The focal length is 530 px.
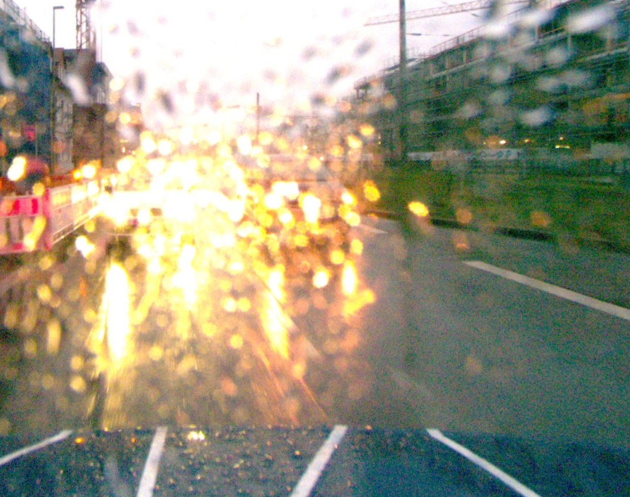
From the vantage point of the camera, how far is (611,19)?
62.9 metres

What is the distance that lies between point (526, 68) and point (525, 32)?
8840 millimetres

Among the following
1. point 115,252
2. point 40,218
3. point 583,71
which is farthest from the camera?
point 583,71

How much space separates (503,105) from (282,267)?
78.4 meters

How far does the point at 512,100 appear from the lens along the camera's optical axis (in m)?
80.1

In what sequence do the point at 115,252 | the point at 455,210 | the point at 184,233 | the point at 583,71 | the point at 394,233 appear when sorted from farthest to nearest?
the point at 583,71 → the point at 455,210 → the point at 394,233 → the point at 184,233 → the point at 115,252

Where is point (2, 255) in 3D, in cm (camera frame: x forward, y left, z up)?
(734, 483, -21)

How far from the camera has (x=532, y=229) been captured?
1242cm

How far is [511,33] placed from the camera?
78.7 metres

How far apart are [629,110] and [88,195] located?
61.0 m

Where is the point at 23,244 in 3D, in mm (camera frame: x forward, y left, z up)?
(7530, 4574, -32)

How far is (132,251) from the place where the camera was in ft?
29.5

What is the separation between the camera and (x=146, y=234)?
362 inches

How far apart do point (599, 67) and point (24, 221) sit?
74.5m

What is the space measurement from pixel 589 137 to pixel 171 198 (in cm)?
6998

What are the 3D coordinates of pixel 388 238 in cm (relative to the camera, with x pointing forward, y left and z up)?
(1113, -120, 24)

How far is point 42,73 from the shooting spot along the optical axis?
28390 mm

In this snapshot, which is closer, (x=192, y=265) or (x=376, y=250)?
(x=192, y=265)

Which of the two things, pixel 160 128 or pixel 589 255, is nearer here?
pixel 160 128

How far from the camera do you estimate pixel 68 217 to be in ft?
31.3

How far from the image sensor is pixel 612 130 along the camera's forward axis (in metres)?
62.8

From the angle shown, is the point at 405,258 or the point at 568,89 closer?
the point at 405,258

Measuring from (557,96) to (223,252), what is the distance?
7145 centimetres
